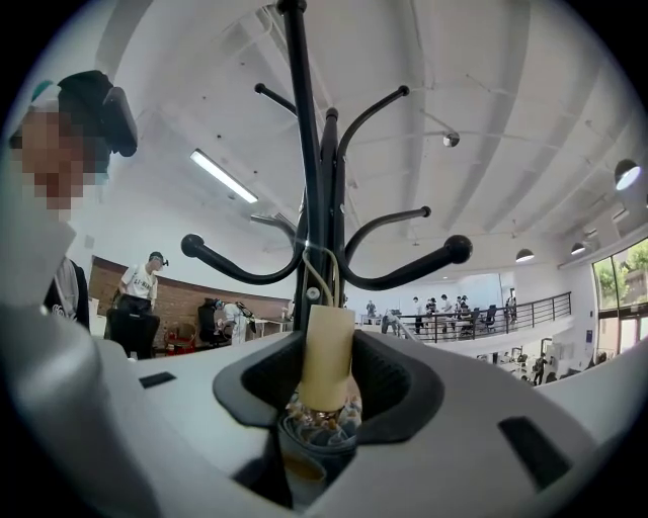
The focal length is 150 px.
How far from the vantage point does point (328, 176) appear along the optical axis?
18.6cm

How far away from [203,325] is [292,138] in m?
3.999

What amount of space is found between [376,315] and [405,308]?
104.0cm

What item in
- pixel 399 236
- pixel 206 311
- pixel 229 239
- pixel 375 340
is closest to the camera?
pixel 375 340

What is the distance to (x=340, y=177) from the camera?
7.52 inches

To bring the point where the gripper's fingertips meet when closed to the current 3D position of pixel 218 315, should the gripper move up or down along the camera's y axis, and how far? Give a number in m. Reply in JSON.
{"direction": "down", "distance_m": 1.265}

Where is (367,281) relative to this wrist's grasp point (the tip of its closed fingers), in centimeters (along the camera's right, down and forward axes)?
(4.3, -3.1, 2.6)

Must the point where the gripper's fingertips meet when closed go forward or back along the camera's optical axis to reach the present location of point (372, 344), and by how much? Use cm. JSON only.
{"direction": "back", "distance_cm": 2.4}

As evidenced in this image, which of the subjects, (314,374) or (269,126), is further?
(269,126)

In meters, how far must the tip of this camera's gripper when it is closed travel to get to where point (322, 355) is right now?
0.020

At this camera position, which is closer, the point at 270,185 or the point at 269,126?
the point at 269,126

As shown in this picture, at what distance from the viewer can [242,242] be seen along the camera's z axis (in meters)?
3.952

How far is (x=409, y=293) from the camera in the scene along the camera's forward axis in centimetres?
485.4

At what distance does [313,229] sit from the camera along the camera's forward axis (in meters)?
0.133

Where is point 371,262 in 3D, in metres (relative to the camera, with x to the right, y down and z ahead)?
(1.482, 0.181, 4.921)

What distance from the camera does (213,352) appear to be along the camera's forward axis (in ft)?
0.201

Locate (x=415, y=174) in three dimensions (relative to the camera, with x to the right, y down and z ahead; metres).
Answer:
(1.624, -1.501, 2.347)

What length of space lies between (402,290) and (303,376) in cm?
566.1

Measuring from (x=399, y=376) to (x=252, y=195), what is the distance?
276.9 cm

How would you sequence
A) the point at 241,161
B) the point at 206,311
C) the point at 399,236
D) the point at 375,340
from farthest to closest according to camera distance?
the point at 399,236 > the point at 206,311 > the point at 241,161 > the point at 375,340

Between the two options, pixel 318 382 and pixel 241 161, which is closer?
pixel 318 382

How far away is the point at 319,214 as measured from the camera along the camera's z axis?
131mm

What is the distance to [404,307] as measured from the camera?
187.26 inches

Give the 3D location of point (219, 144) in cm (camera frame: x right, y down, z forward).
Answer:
(-169.5, -179.5, 179.8)

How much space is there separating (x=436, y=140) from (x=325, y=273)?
9.392 feet

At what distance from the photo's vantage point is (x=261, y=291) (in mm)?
4527

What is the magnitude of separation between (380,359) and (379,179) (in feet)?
10.337
